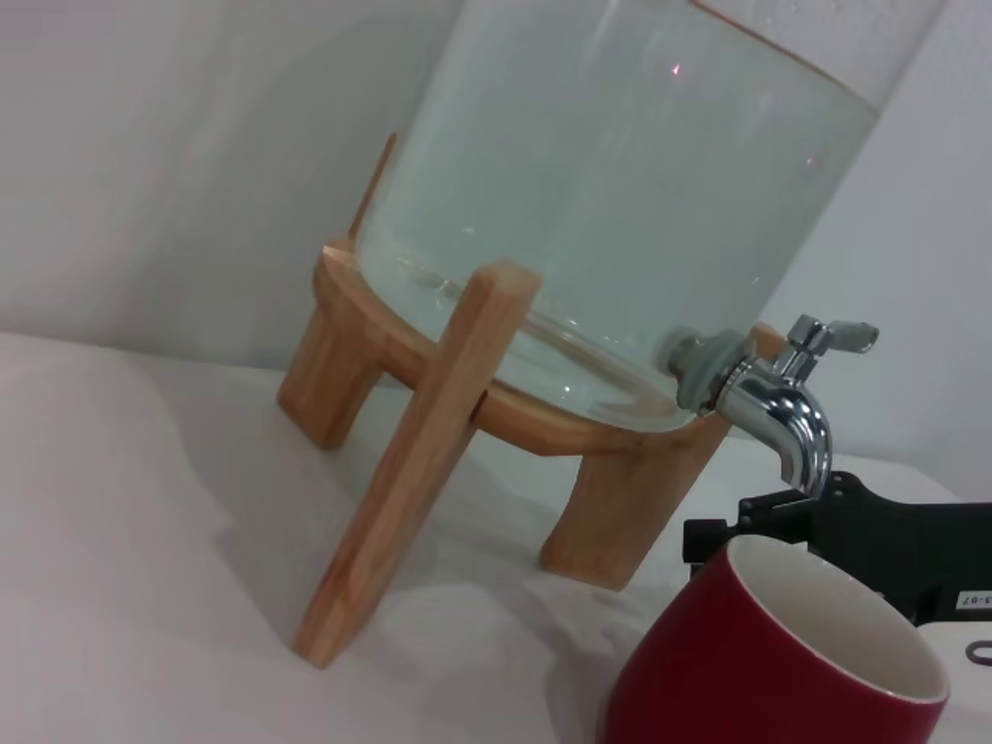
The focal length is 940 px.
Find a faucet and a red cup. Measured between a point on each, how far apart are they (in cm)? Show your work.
Faucet: at (763, 396), depth ≈ 29.7 cm
Red cup: at (777, 650), depth ≈ 25.3 cm
Offset in the image plane ≈ 6.8 cm
Depth offset = 29.7 − 25.3 = 4.4 cm
Total distance = √(offset in the image plane² + depth offset²) = √(6.8² + 4.4²) = 8.1 cm
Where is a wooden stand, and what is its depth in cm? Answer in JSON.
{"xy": [636, 476], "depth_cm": 37.3}
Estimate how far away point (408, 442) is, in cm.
26.1
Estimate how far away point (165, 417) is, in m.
0.37
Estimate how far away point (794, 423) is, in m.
0.29
